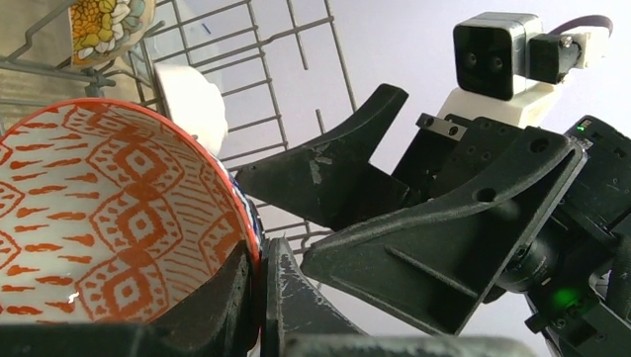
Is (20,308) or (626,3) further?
(626,3)

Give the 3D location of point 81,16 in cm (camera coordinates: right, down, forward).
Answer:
(-14.1, -9.8, 24.4)

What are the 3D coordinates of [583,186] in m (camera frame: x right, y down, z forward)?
(0.158, 0.005, 0.261)

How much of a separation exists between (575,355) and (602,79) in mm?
472

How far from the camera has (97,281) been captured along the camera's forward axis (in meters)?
0.172

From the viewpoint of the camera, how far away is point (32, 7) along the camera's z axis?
0.336 m

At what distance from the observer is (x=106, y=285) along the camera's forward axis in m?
0.172

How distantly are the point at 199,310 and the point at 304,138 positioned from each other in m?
0.601

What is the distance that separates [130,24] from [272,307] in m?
0.255

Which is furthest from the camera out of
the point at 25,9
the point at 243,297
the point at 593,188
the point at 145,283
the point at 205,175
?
the point at 25,9

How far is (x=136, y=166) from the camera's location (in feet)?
0.518

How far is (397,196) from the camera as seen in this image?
0.255m

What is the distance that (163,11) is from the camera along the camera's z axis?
518 mm

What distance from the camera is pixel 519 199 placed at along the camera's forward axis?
18.9cm

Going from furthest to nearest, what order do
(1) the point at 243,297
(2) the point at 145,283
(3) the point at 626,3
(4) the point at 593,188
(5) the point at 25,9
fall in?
1. (3) the point at 626,3
2. (5) the point at 25,9
3. (4) the point at 593,188
4. (2) the point at 145,283
5. (1) the point at 243,297

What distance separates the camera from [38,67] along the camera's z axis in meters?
0.294

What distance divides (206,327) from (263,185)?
0.173 metres

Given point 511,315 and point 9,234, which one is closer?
point 9,234

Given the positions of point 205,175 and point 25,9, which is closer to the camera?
point 205,175

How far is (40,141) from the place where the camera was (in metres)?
0.144

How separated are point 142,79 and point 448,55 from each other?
1.450ft

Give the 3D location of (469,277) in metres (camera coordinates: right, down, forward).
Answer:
(0.067, 0.044, 0.192)

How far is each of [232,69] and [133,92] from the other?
0.295m
